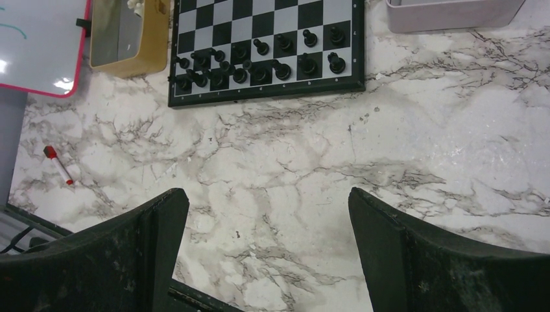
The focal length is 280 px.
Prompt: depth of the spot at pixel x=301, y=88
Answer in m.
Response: roughly 0.333 m

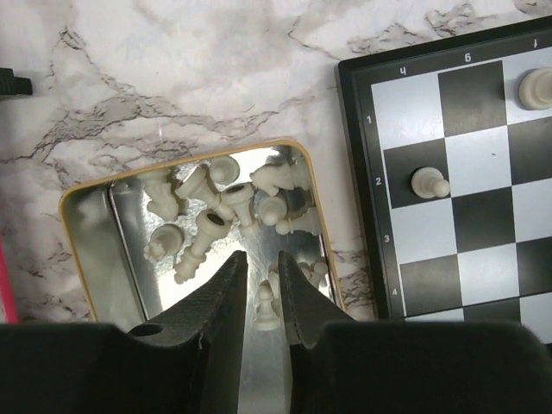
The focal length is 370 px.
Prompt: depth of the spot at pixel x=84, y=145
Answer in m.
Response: roughly 0.211 m

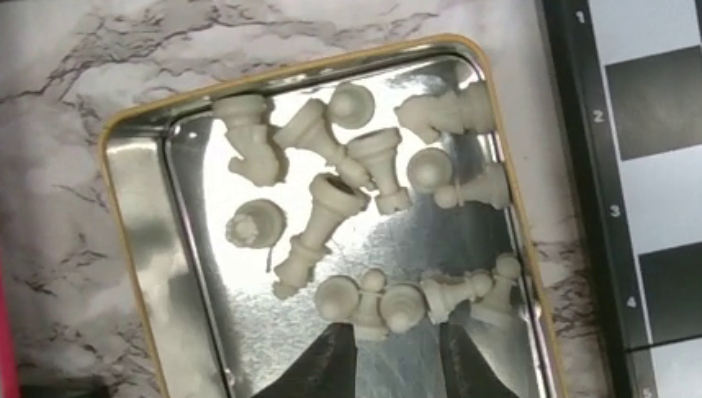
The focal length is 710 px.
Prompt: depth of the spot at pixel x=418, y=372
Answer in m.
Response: roughly 0.256 m

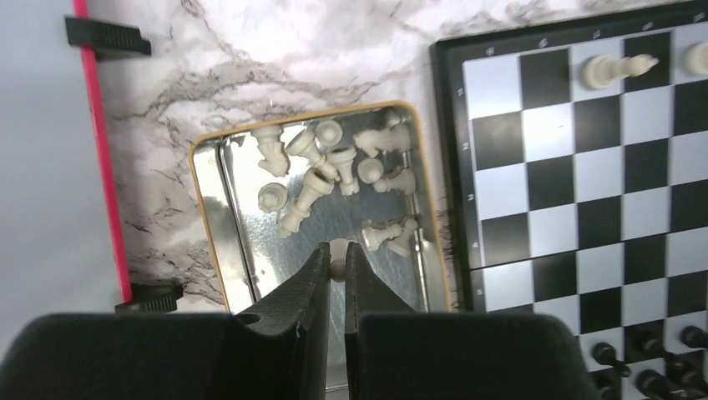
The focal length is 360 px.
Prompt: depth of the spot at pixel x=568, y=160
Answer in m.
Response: roughly 0.224 m

